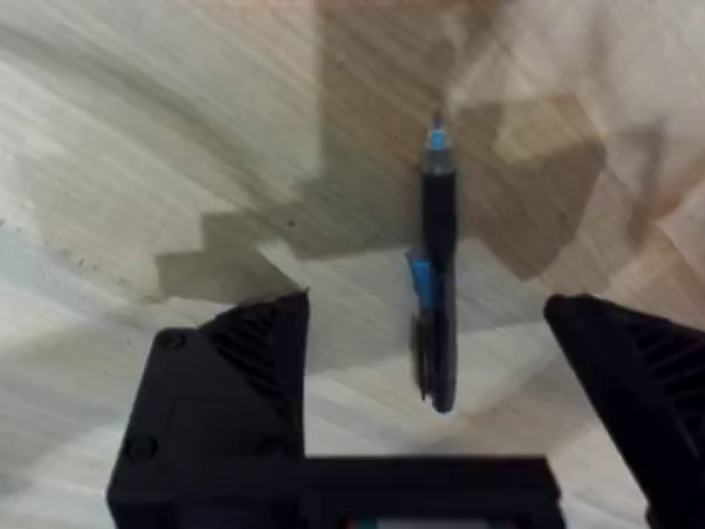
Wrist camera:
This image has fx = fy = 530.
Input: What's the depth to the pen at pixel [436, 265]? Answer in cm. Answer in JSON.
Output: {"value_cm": 19.8}
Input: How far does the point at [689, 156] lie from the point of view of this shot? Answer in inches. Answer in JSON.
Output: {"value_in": 8.1}
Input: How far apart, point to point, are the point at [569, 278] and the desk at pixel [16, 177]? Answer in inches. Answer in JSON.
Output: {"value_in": 8.1}
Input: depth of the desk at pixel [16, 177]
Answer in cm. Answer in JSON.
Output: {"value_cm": 14.9}
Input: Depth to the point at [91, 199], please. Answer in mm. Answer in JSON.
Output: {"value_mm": 159}
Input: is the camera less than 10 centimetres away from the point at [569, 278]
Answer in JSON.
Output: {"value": false}
